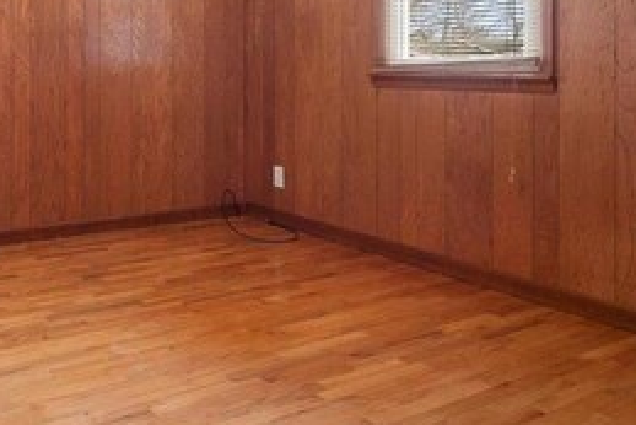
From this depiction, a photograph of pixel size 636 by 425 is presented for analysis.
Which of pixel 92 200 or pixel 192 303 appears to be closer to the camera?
pixel 192 303

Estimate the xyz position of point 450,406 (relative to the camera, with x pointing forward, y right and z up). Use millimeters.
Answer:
(2147, 336, -519)

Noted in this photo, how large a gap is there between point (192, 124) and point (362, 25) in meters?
1.23

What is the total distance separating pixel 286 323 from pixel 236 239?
1284 mm

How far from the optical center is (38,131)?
11.7 ft

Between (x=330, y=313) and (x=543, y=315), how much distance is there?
0.82 meters

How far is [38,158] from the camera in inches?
141

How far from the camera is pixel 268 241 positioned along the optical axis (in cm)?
388

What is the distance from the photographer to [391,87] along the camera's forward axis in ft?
11.7

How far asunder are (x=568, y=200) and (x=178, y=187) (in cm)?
217

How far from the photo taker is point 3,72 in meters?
3.37

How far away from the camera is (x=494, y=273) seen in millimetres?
3262

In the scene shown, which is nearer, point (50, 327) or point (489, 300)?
point (50, 327)

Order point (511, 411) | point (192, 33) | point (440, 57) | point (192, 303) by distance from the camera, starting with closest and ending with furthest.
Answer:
point (511, 411)
point (192, 303)
point (440, 57)
point (192, 33)

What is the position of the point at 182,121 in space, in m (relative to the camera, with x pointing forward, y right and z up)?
(4.15, -0.84, 0.56)

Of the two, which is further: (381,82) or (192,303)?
(381,82)

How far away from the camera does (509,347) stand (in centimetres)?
263

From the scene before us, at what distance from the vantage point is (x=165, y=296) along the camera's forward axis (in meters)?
2.90

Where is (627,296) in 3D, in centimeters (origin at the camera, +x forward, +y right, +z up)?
(288, 107, -27)

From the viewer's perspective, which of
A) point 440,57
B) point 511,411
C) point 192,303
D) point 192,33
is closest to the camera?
point 511,411

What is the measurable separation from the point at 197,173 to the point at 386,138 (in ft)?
4.18

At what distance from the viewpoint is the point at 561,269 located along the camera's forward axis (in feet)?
10.0

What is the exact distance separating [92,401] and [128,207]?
2.16 metres
